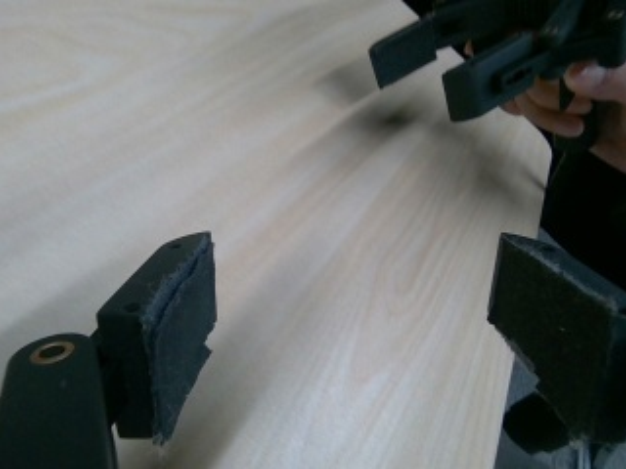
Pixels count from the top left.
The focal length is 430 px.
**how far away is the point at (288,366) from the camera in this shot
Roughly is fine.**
0.15 m

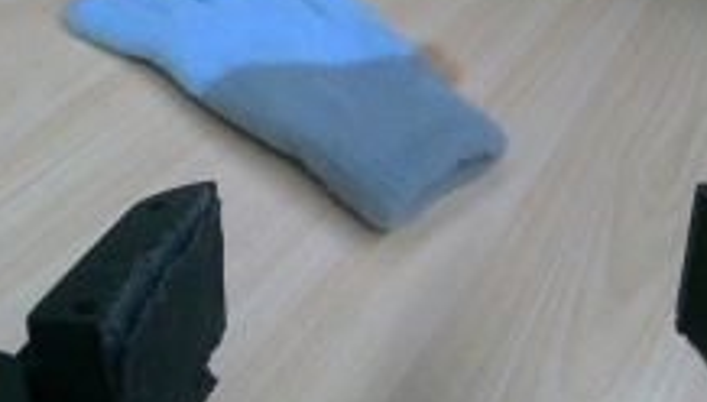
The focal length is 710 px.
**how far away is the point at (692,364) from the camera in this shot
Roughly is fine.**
0.18 m

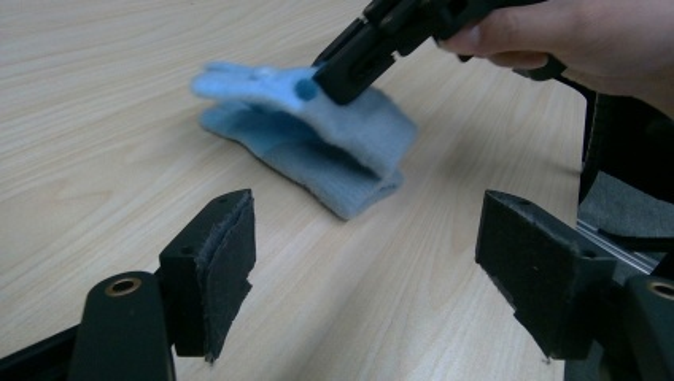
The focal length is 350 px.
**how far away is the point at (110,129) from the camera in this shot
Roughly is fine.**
0.21 m

